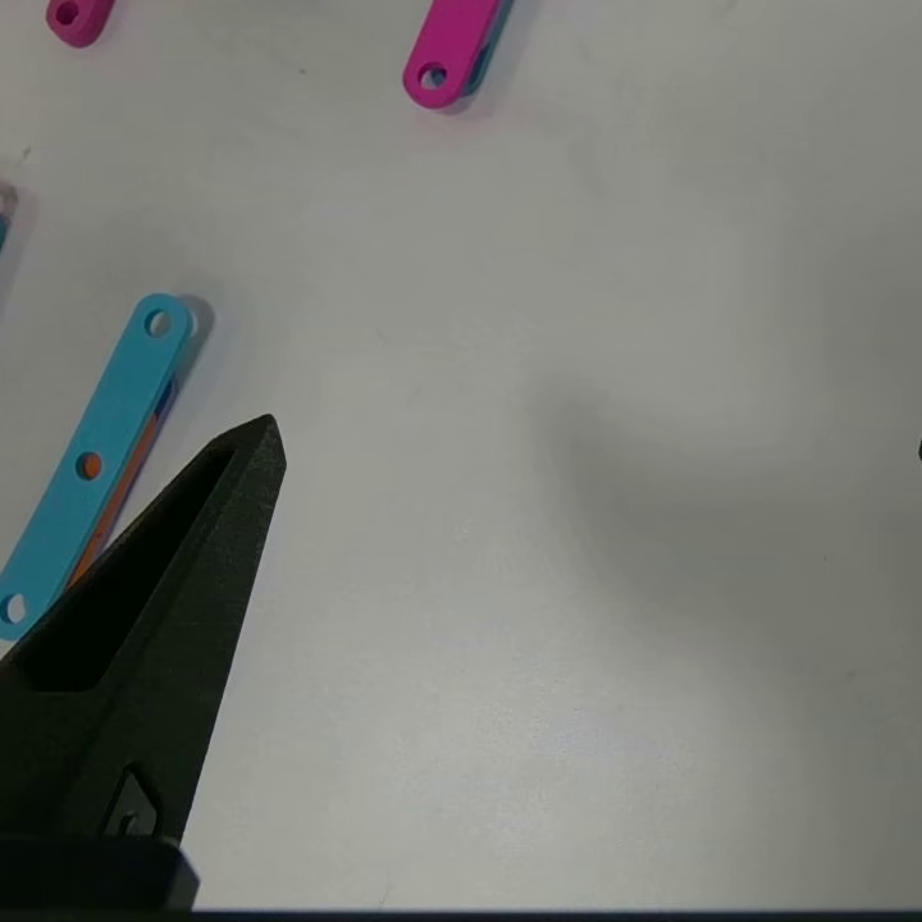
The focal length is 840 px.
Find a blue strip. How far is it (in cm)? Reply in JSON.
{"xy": [142, 366], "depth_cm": 26.2}
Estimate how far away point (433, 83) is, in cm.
26.5
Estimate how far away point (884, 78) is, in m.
0.250
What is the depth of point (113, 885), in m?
0.062
